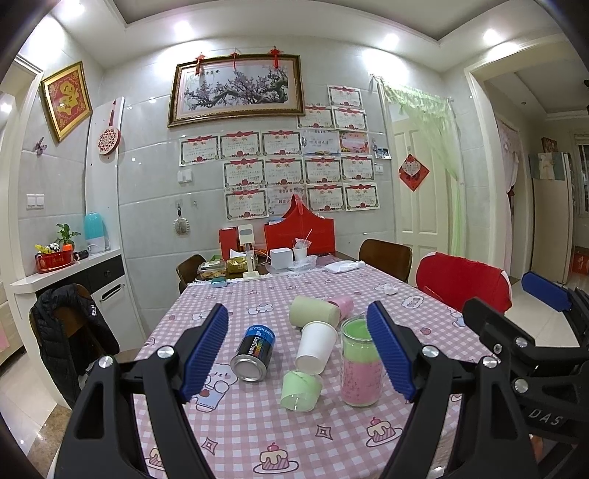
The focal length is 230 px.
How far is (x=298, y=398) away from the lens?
26.3cm

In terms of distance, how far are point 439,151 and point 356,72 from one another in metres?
1.019

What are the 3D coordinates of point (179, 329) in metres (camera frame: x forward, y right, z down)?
(0.530, -0.315, 0.228)

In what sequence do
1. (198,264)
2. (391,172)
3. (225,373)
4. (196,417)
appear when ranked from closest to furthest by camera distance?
(196,417), (225,373), (198,264), (391,172)

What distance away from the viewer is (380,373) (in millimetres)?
256

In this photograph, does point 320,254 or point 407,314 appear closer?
point 407,314

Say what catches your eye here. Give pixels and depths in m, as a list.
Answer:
- pink cup [342,306]: 0.532 m
- pink checked tablecloth [239,434]: 0.227 m
- white paper cup [316,346]: 0.367 m
- cream cup [313,313]: 0.493 m
- dark can [254,349]: 0.355 m

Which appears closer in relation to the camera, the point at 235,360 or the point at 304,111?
the point at 235,360

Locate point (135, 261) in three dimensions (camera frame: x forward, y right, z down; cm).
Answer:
(132.5, -114.5, 10.9)

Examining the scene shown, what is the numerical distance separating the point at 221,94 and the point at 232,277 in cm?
124.9

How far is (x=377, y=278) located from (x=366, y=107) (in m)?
1.403

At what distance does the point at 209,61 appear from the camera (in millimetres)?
1184

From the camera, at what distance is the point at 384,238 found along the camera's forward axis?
1.673 m

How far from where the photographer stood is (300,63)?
1.316 m

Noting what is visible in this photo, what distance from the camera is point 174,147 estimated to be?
4.184ft

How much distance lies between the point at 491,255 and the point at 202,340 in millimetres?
2436

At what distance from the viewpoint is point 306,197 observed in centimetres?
150.5

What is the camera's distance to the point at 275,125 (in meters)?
1.389
